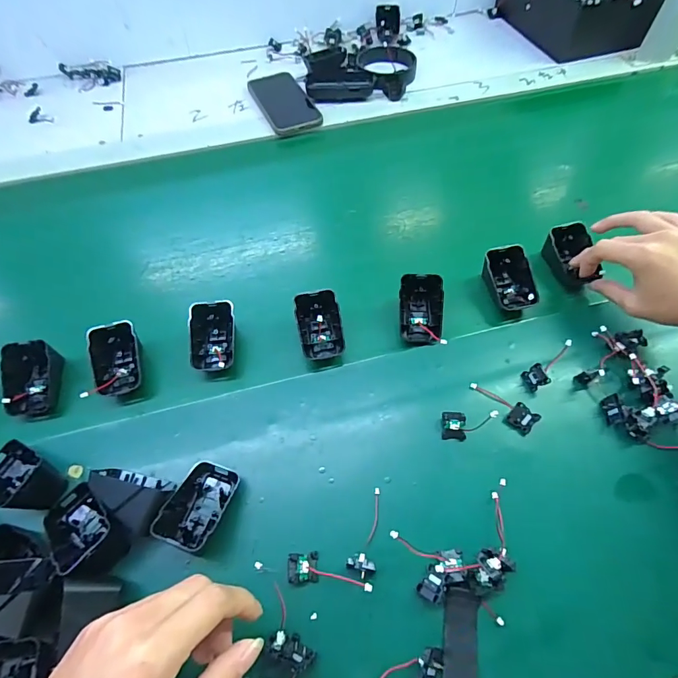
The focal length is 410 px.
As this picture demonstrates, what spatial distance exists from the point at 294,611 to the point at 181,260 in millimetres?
391

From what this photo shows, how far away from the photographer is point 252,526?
0.349 meters

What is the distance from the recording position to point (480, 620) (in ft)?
1.020

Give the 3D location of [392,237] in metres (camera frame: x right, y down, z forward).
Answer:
(0.128, -0.245, 0.995)

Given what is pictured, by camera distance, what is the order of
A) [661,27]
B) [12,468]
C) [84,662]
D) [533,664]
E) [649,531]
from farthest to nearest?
1. [661,27]
2. [12,468]
3. [649,531]
4. [533,664]
5. [84,662]

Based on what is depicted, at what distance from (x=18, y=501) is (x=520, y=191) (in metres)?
1.020

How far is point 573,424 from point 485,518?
0.414 ft

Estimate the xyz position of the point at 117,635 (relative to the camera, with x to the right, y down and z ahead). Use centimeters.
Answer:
(-11.2, 15.1, 20.9)

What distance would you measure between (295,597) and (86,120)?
731 mm

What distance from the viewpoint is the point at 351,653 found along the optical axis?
305mm

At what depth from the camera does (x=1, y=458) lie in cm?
36.7

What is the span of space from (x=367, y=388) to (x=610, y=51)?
0.758 m

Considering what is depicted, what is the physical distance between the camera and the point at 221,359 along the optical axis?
420mm

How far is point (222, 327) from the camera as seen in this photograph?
0.431 m

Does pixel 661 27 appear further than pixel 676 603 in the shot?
Yes

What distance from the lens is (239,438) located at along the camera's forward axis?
379 mm

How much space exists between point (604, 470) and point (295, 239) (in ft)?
1.317

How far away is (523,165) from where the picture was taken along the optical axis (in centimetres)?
91.2

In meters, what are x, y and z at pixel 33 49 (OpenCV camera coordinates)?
(-0.516, -0.490, 0.696)

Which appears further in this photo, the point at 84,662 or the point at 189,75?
the point at 189,75

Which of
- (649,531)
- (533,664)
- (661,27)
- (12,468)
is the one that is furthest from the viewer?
(661,27)

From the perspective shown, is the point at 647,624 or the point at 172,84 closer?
the point at 647,624

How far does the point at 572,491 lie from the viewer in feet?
1.146
